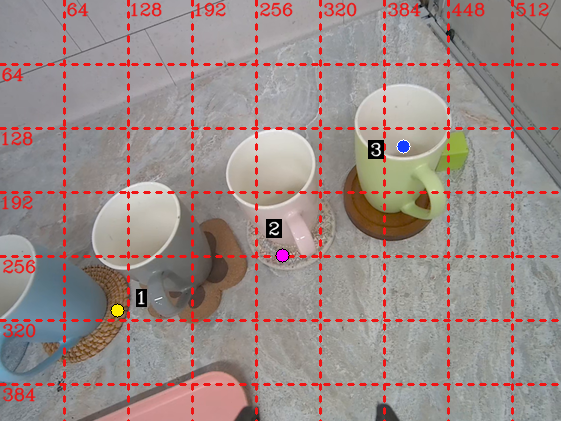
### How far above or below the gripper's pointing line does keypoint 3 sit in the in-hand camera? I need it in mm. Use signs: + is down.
-20

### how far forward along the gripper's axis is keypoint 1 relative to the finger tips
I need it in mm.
227

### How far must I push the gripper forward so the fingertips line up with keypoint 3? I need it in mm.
286

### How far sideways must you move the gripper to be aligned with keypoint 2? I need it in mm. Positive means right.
-37

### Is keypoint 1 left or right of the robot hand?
left

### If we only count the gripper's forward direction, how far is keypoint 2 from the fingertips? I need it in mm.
254

